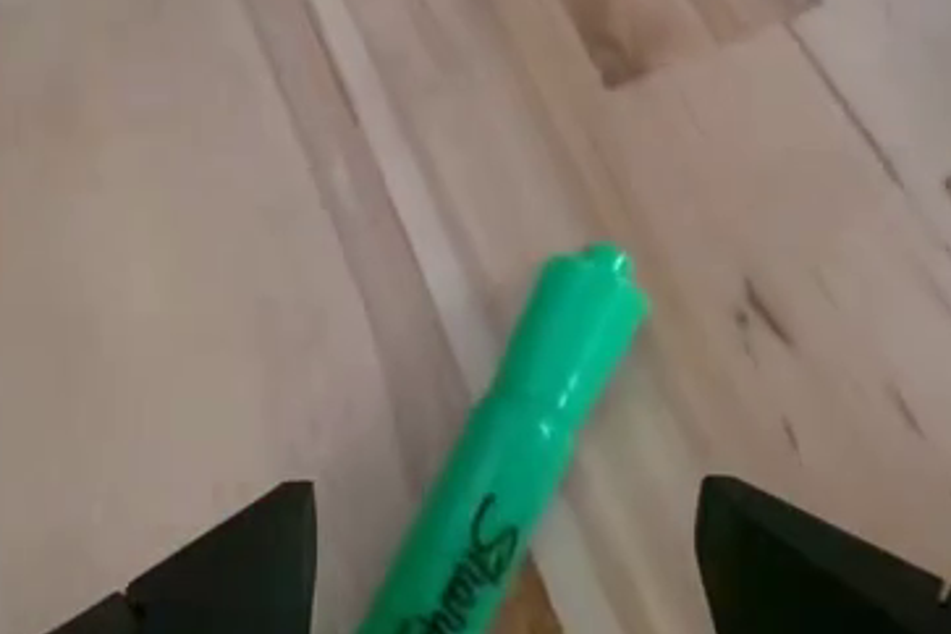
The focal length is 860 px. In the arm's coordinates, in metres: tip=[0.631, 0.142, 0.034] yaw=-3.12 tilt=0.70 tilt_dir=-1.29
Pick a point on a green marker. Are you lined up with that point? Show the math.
Green marker: pixel (491, 512)
Going straight down, the gripper lands at: (516, 526)
Gap right in the image ≈ -0.003 m
Gap up in the image ≈ 0.002 m
Image right, in the arm's axes = (cos(yaw), sin(yaw)) = (cos(-3.12), sin(-3.12)) = (-1.000, -0.022)
Image up, in the arm's axes = (-sin(yaw), cos(yaw)) = (0.022, -1.000)
Move = gap right × image right + gap up × image up = -0.003 × (-1.000, -0.022) + 0.002 × (0.022, -1.000) = (0.003, -0.002) m
New position = tip + move = (0.631, 0.142) + (0.003, -0.002) = (0.634, 0.140) m
Length of the move = √(0.003² + (-0.002)²) = 0.004 m
Lined up (within 0.02 m)? 0.004 < 0.02, so yes
